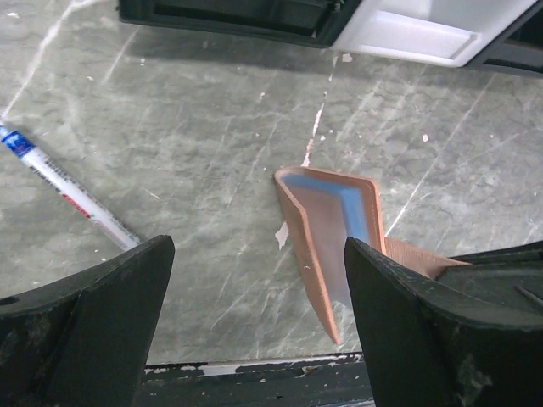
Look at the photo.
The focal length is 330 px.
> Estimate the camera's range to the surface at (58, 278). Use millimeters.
~200 mm.
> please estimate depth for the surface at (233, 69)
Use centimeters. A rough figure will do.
~21 cm.
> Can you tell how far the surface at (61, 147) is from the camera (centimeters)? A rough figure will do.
~18 cm.
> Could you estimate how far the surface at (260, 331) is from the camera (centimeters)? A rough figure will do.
~28 cm.
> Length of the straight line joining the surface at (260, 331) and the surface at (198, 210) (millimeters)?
~123 mm.
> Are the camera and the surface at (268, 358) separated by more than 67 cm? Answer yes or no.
No.
